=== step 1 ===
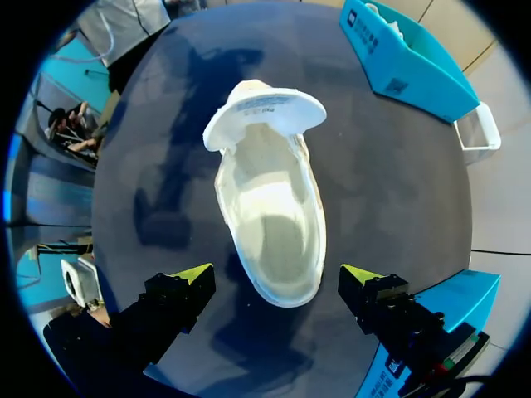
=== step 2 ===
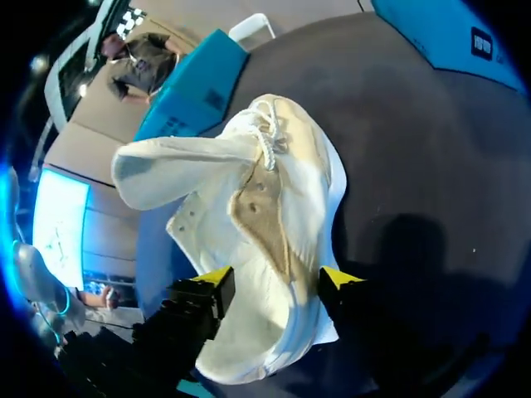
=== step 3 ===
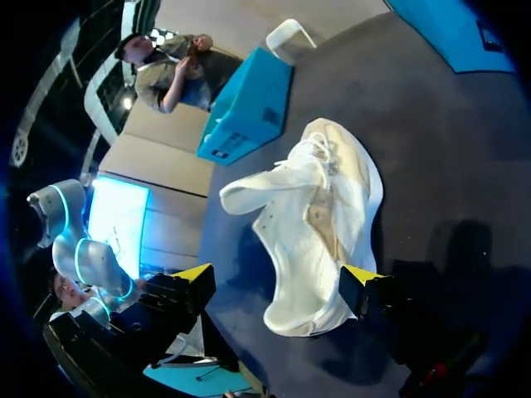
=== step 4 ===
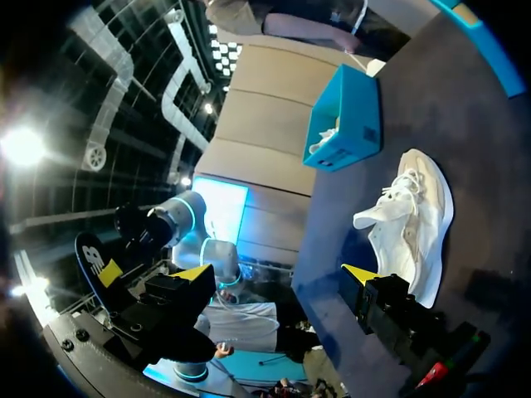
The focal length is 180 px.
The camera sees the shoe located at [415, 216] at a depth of 0.184 meters.
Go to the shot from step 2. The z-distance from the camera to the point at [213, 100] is 0.303 meters.
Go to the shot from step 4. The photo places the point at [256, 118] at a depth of 2.267 meters.
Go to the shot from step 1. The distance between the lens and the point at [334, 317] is 0.226 meters.
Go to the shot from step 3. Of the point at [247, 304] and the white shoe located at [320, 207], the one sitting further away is the point at [247, 304].
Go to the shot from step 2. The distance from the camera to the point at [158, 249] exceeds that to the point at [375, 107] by 0.241 meters.
